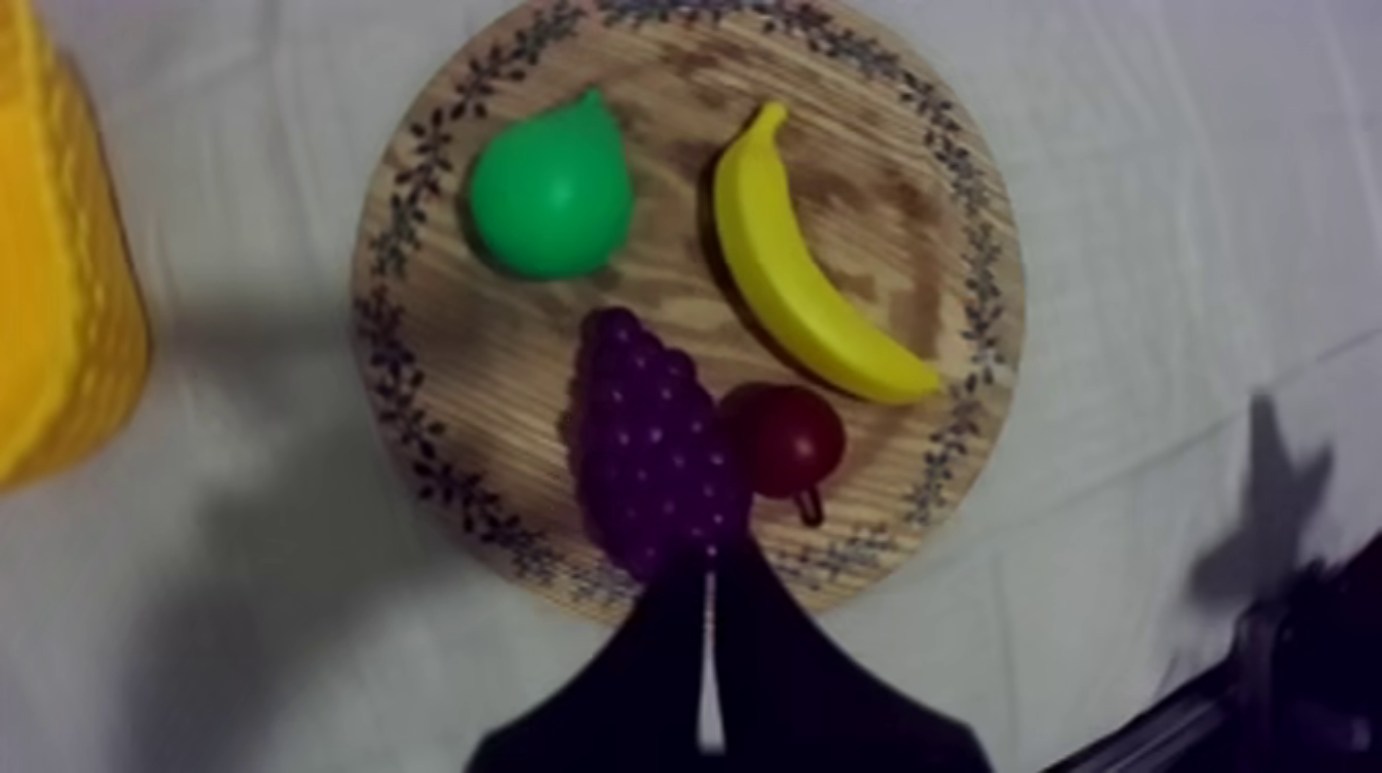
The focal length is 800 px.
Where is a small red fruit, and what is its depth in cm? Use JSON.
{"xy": [786, 440], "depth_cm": 33.3}
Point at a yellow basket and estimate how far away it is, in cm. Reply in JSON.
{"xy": [54, 288], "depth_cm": 21.6}
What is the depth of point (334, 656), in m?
0.344
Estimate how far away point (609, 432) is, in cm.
31.9
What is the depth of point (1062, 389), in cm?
40.5
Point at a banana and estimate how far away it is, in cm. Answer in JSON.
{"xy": [807, 268], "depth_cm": 33.9}
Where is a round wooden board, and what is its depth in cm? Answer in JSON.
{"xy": [679, 85], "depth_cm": 36.1}
